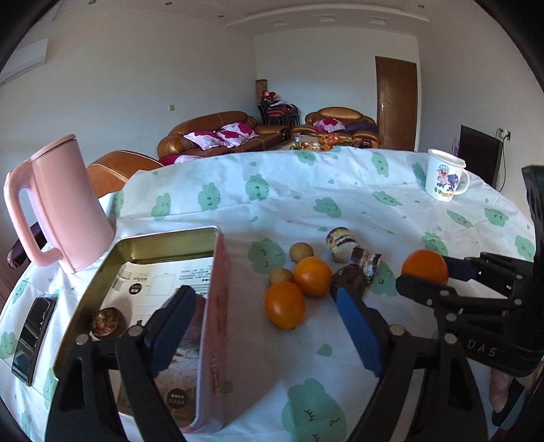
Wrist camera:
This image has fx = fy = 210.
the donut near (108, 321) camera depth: 14.3 cm
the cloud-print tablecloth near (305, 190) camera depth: 38.5 cm
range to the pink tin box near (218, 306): 16.0 cm
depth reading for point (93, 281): 16.4 cm
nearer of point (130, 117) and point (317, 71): point (130, 117)
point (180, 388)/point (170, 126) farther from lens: point (170, 126)
